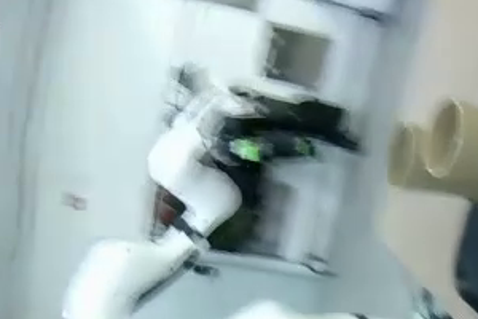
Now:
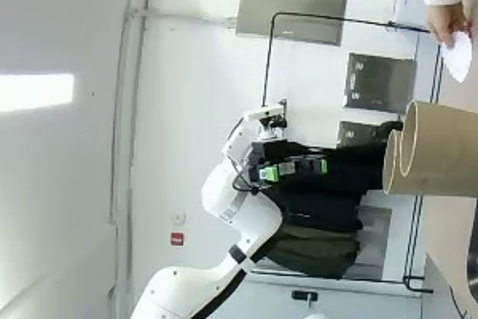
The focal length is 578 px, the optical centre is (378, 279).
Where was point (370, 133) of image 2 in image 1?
[286, 110]
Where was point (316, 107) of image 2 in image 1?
[227, 75]
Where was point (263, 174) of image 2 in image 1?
[242, 153]
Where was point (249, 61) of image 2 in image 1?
[162, 20]
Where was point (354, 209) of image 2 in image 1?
[255, 182]
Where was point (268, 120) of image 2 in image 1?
[245, 95]
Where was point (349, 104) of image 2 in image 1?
[262, 75]
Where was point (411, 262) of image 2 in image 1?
[317, 243]
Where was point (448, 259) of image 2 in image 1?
[423, 257]
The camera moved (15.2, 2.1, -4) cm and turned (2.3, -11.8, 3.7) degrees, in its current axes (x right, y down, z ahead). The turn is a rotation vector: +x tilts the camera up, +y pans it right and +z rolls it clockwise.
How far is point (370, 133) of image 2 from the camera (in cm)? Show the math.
In image 1: (286, 110)
Lens distortion: too large to triangulate
Depth ≈ 425.7 cm
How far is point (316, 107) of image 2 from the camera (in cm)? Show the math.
In image 1: (227, 75)
Lens distortion: too large to triangulate
Depth ≈ 417.2 cm
